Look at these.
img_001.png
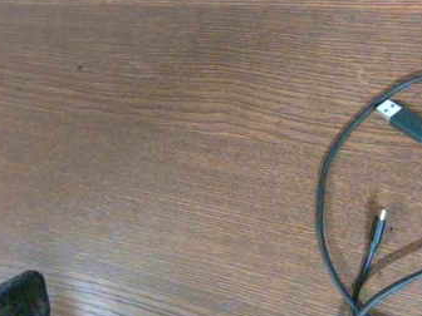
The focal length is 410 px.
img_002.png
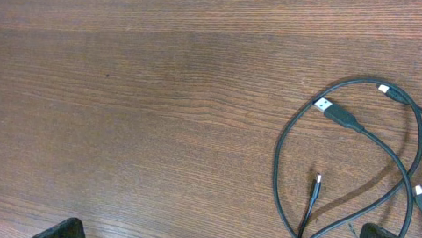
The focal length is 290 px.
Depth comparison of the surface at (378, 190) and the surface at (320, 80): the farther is the surface at (320, 80).
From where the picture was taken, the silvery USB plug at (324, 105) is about 10.6 in away.
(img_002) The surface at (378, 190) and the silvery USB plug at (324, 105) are 3.5 in apart.
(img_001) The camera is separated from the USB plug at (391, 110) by 10.3 in.
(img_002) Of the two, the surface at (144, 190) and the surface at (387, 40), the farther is the surface at (144, 190).
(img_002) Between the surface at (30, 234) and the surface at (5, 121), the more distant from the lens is the surface at (5, 121).
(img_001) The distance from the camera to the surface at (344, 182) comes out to 10.7 in.
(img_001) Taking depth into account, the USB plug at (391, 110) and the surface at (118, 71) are 9.0 in apart.
